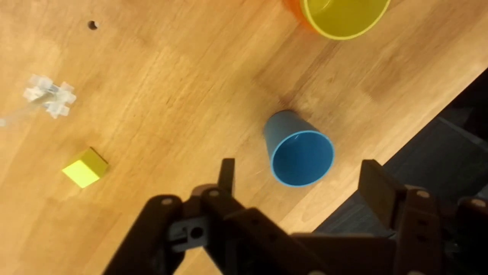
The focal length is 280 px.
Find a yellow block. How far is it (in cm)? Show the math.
Location: (85, 168)
Opposite edges: (77, 158), (97, 180)
Size in pixels = √((97 - 77)² + (180 - 158)²) = 30 px
Real size ≈ 3.6 cm
Distance from the camera = focal length · real size / size in pixels = 280 · 3.6 / 30 = 33.6 cm
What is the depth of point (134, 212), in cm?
42.8
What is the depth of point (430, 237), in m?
0.086
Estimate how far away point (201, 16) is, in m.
0.311
